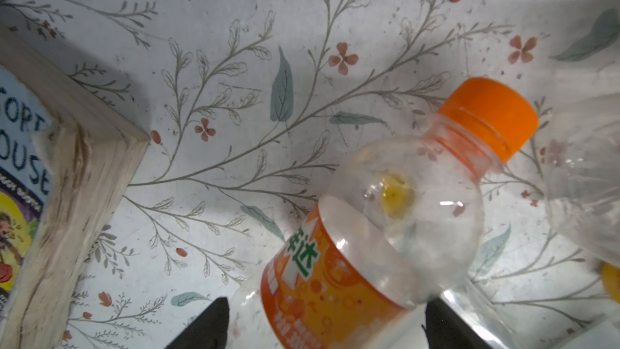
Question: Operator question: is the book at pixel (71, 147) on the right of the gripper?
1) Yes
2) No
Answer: 2

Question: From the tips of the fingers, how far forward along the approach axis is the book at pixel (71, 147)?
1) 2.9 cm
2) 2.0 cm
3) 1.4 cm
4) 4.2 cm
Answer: 4

